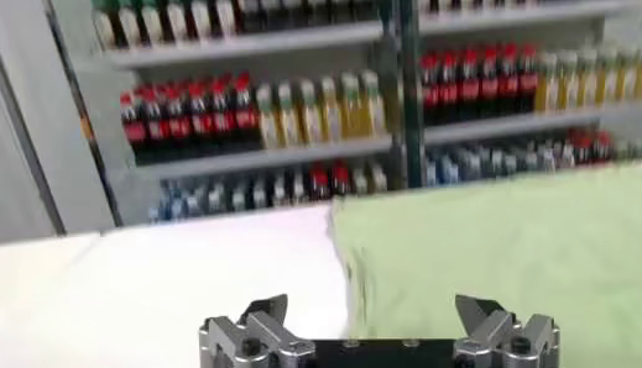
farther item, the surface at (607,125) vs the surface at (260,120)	The surface at (607,125)
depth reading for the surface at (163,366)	0.4 meters
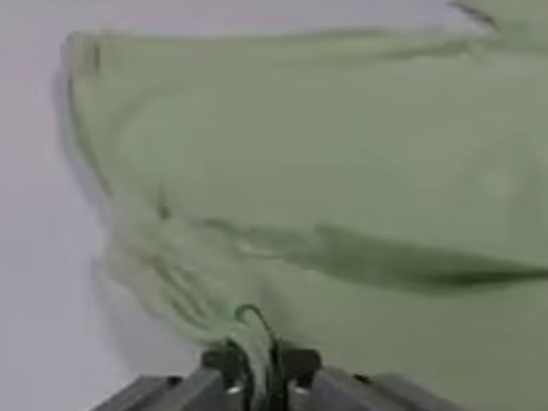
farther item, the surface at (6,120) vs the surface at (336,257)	The surface at (6,120)
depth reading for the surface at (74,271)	0.3 meters
